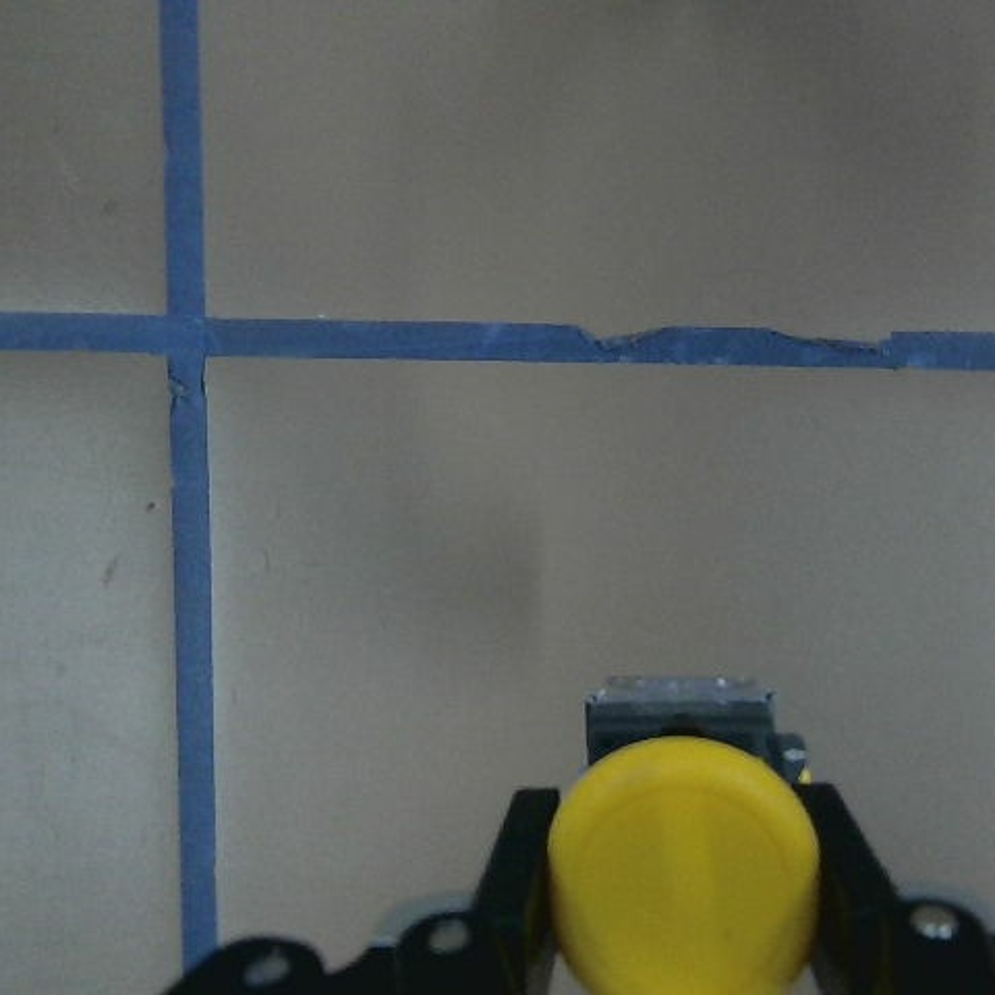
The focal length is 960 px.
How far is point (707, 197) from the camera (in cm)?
25.3
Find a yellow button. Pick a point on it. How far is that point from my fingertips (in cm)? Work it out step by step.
Where the fingertips would meet: pixel (670, 847), depth ~ 16.0 cm
Yellow button: pixel (685, 855), depth ~ 13.8 cm
Forward = object depth - fingertip depth = 13.8 - 16.0 = -2.2 cm
Right of the fingertips ~ 0.0 cm
Down from the fingertips ~ -0.7 cm
Total distance = sqrt(forward**2 + right**2 + down**2) = sqrt((-2.2)**2 + 0.0**2 + (-0.7)**2) = 2.3 cm
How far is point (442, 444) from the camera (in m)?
0.260
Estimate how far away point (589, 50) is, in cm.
24.8
